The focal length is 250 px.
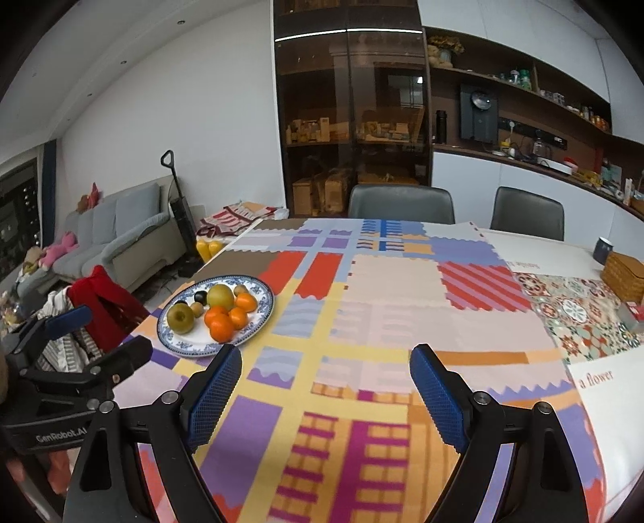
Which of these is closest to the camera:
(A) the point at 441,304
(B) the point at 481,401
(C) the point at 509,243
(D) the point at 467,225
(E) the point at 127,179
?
(B) the point at 481,401

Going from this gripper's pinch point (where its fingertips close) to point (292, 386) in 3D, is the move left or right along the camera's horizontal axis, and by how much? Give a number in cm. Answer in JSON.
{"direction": "left", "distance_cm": 4.1}

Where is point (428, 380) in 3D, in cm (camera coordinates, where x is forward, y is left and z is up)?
(9.2, -4.3, -4.3)

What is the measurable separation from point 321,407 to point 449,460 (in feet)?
0.51

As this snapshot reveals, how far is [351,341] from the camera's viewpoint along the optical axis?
33.6 cm

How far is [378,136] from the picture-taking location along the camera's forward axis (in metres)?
1.22

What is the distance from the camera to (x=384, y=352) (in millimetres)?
315

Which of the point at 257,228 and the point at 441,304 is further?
the point at 257,228

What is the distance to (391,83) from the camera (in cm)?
103.9

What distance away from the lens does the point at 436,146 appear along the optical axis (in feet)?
3.32

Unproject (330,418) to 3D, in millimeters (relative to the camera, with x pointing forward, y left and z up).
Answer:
(237, -5, -152)

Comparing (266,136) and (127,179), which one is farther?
(127,179)

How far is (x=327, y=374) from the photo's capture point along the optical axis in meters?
0.29

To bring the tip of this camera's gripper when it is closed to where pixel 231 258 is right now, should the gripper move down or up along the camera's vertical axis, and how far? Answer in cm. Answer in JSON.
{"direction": "up", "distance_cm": 8.5}

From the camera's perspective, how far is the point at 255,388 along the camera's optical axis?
0.27m

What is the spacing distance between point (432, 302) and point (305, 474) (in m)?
0.33

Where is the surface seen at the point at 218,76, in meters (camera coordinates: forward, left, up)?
(1.291, 0.820, 1.531)

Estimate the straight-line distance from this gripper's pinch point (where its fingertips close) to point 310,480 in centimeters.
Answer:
16.3

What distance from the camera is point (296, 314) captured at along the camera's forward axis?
395 mm

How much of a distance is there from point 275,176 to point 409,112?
3.352 ft

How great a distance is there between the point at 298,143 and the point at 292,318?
1221mm

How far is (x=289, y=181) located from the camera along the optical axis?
1.40m

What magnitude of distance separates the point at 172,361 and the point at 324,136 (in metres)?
1.35

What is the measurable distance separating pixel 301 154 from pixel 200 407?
4.899 feet

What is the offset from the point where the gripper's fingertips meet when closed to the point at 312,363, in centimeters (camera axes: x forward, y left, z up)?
(17.7, 1.8, -7.4)

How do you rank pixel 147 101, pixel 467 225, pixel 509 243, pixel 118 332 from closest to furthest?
pixel 118 332 < pixel 509 243 < pixel 467 225 < pixel 147 101
